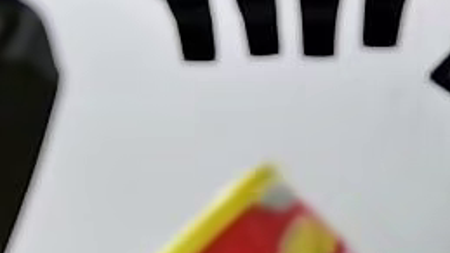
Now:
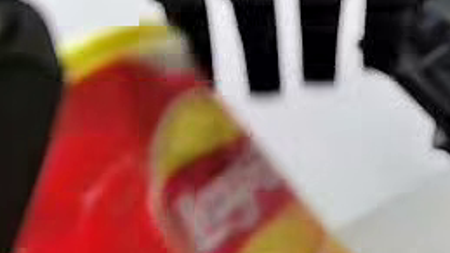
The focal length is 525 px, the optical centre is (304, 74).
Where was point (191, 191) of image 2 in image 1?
out of view
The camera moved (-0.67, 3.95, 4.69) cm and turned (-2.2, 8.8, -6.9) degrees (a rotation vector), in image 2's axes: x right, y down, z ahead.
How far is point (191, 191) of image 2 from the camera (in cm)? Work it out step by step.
Same point in image 1: out of view, so can't triangulate
Depth ≈ 13.5 cm
